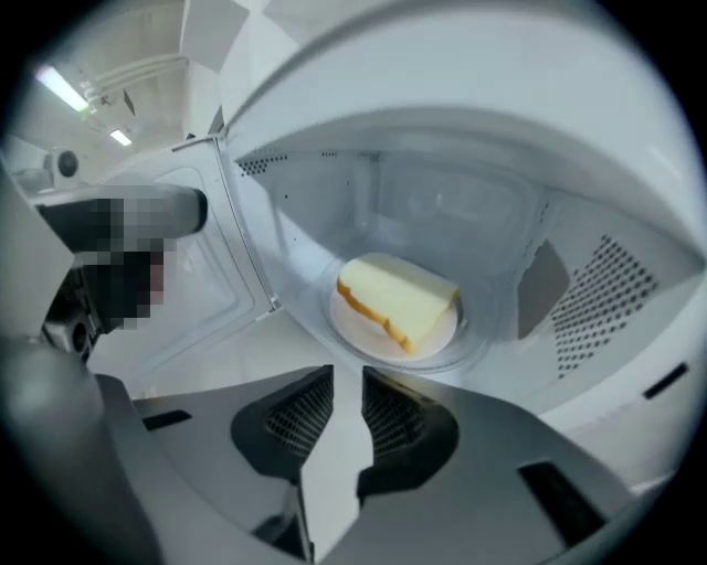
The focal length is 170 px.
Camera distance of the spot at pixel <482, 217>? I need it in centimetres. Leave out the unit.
21.9
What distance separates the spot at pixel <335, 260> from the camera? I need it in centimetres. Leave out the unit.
30.4
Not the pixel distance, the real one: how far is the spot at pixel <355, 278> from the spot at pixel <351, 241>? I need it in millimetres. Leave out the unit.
156
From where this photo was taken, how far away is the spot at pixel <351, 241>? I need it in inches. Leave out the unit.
13.3
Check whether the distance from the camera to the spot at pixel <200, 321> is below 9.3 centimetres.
no
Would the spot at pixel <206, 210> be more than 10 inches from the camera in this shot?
no
